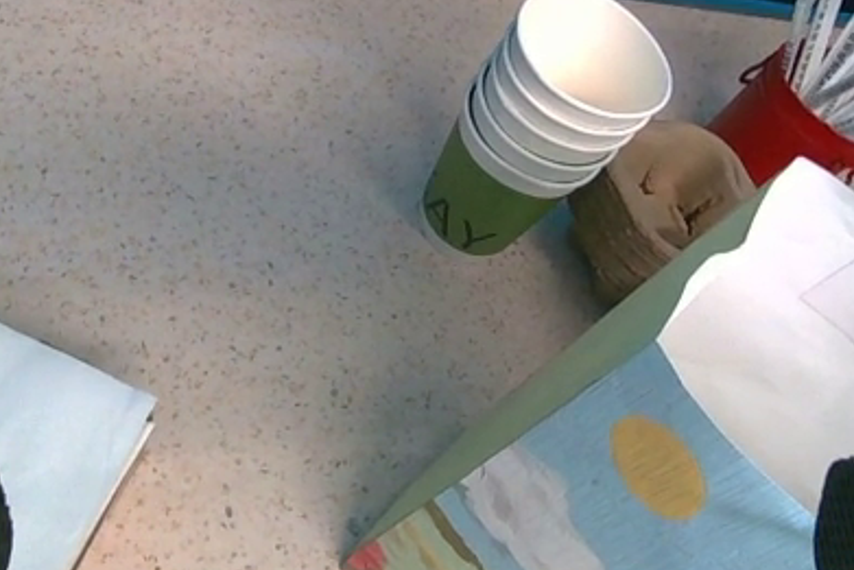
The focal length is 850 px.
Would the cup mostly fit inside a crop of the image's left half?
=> no
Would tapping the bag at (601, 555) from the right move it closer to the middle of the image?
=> yes
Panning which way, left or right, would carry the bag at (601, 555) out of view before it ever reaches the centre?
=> left
